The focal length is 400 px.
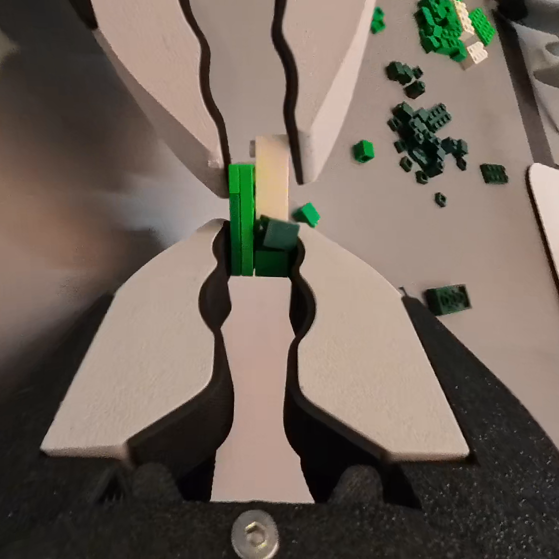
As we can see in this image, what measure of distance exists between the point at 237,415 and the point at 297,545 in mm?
112

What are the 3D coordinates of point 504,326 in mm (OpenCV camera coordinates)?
(155, 32, 290)

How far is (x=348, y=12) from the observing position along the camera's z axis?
9.6 centimetres

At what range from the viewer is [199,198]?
6.69 inches

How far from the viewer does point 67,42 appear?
0.490ft

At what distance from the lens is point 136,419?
67 millimetres

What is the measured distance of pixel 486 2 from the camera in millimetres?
427

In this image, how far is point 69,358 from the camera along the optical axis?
3.01 inches

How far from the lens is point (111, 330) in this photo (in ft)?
0.273

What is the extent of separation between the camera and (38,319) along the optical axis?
126 millimetres

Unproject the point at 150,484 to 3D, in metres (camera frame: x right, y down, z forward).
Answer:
(-0.019, 0.029, 0.058)

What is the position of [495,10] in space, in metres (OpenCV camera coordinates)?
(0.234, -0.295, 0.436)

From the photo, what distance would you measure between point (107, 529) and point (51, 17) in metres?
0.179

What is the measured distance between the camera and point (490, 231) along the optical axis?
0.311 m
